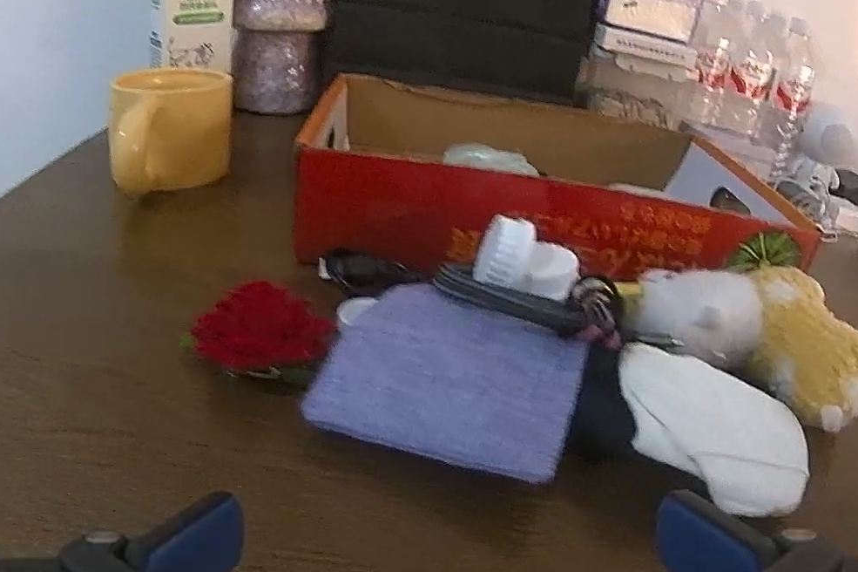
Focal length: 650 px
[request] Reading the photo left to right like a line of English text, do you come to the yellow mug before or after the photo's centre?
[reply] Before
[request] Suppose the red flower seen at (261, 324) exactly fills one box and the purple cloth seen at (435, 375) exactly fills another. Which box holds the purple cloth seen at (435, 375), the bigger box or the smaller box?
[reply] The bigger box
[request] When the yellow mug is dragged toward the photo's centre, which side of it leads, left or right?
[reply] Right
[request] Suppose the image were accidentally flipped left-to-right. On which side of centre would the red flower seen at (261, 324) then be, left or right?
[reply] Right
